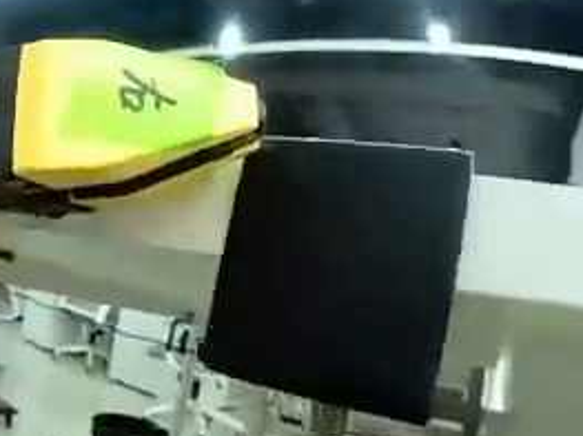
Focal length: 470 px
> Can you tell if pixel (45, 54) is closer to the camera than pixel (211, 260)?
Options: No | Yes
Yes
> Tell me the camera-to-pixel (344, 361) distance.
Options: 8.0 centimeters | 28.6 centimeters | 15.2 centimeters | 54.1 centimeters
8.0 centimeters
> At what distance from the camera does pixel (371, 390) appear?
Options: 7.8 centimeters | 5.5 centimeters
7.8 centimeters
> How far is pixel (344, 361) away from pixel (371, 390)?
0.7 centimeters
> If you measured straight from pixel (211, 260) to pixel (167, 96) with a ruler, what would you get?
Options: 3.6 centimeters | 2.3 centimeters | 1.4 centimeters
3.6 centimeters
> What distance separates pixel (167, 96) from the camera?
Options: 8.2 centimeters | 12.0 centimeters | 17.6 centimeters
8.2 centimeters
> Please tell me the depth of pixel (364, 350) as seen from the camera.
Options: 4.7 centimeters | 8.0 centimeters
8.0 centimeters
